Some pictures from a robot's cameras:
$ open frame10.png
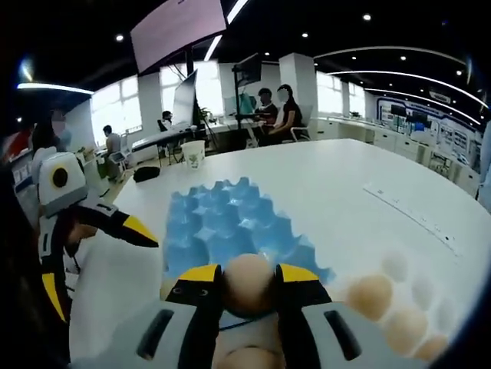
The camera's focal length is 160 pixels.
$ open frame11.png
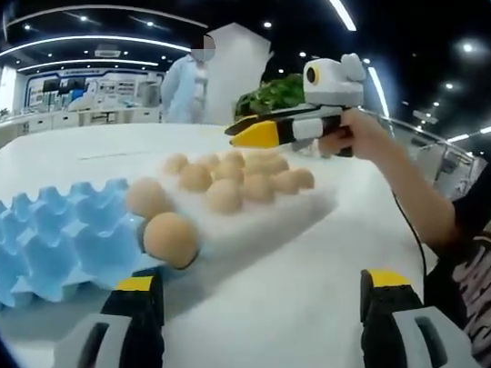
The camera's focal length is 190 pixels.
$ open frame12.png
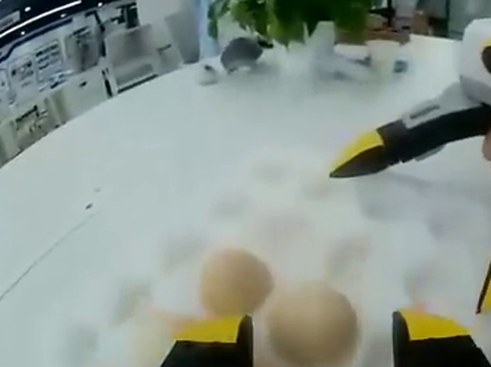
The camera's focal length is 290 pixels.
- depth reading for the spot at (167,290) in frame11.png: 11.3 cm
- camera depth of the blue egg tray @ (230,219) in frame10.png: 20.0 cm
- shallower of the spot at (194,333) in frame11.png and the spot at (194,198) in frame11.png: The spot at (194,333) in frame11.png
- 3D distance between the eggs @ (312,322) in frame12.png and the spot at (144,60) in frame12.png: 277.7 cm
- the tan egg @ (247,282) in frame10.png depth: 10.1 cm
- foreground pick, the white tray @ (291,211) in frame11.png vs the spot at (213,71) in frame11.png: The white tray @ (291,211) in frame11.png
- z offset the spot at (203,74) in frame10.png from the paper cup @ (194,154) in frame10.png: 306.9 cm
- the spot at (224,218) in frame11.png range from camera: 16.4 cm
